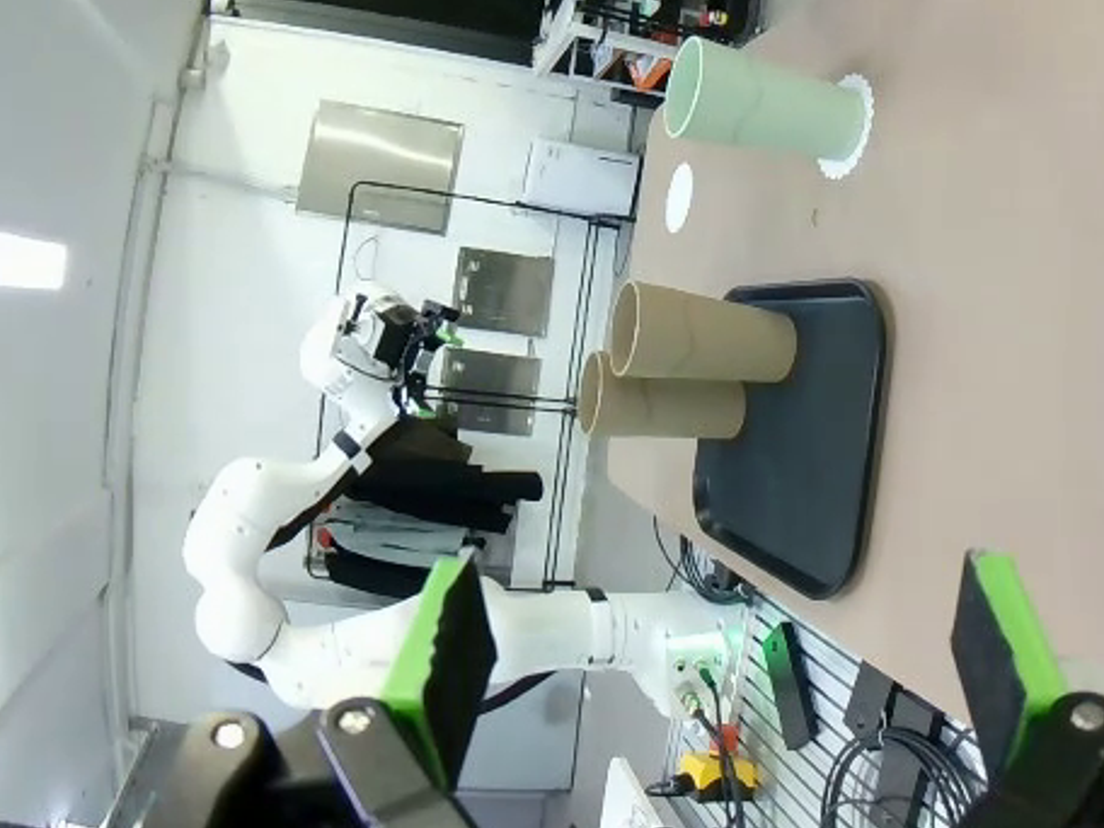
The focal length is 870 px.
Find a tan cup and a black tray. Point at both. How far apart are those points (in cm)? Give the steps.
Tan cup: at (667, 330), depth ≈ 74.0 cm
Black tray: at (780, 492), depth ≈ 78.6 cm
Difference across the image ≈ 18.2 cm
Depth difference = 78.6 - 74.0 = 4.6 cm
Distance = √(difference across the image² + depth difference²) = √(18.2² + 4.6²) = 18.8 cm
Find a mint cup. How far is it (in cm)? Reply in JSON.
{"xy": [727, 98], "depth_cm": 67.6}
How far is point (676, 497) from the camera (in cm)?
104.7
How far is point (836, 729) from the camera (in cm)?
89.7
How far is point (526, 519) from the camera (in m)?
4.630
